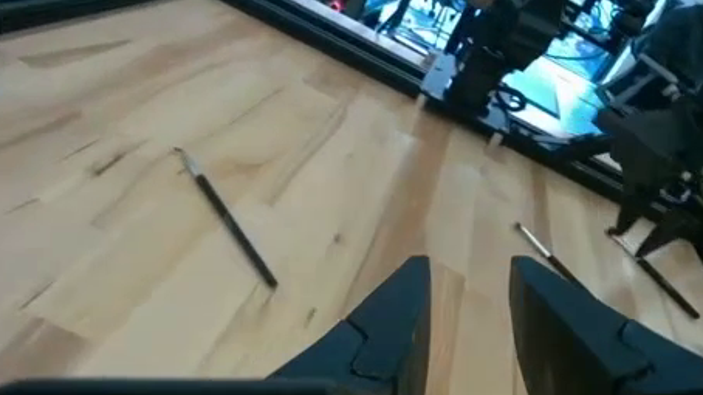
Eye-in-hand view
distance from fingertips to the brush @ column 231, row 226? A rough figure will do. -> 10 inches
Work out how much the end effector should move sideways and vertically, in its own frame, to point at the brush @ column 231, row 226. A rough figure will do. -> left by 5 inches, down by 3 inches
